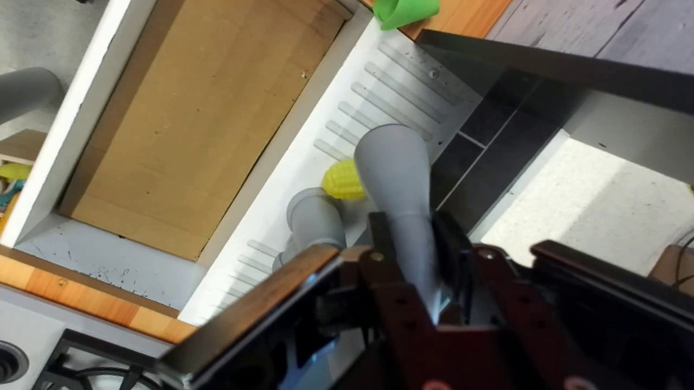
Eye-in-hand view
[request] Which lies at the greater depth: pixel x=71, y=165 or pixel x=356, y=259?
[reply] pixel x=71, y=165
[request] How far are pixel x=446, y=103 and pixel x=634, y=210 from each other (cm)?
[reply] 127.6
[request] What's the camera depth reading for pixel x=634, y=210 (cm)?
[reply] 129.1
